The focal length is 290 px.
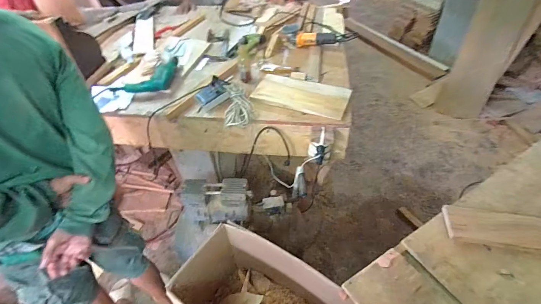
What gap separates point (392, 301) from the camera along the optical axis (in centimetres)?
64.3

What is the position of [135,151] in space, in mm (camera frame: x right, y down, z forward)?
(-1000, -4, 2161)

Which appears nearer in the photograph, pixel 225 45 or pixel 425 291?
pixel 425 291

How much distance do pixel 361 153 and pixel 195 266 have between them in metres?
1.433

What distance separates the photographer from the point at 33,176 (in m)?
0.711

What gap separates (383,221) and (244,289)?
1025 mm

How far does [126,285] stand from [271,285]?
829mm

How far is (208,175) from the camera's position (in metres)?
1.581

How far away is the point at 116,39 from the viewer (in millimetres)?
1784

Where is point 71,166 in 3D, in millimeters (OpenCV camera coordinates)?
(-519, 38, 761)

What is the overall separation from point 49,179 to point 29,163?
6.1 centimetres

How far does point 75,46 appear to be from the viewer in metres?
1.299

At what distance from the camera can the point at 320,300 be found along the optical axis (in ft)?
3.772

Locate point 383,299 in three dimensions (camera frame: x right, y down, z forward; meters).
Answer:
(0.250, 0.327, 0.648)

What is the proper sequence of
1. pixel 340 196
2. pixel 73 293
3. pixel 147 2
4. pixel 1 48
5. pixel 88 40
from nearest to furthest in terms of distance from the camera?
pixel 1 48
pixel 73 293
pixel 88 40
pixel 340 196
pixel 147 2

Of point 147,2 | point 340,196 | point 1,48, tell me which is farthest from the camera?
point 147,2

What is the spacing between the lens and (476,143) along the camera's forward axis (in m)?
2.355

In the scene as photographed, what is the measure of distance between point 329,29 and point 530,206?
53.98 inches

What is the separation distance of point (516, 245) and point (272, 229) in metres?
0.889

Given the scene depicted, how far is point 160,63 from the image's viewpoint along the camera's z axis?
143.5 centimetres

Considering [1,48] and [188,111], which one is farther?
[188,111]

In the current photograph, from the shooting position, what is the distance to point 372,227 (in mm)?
1807
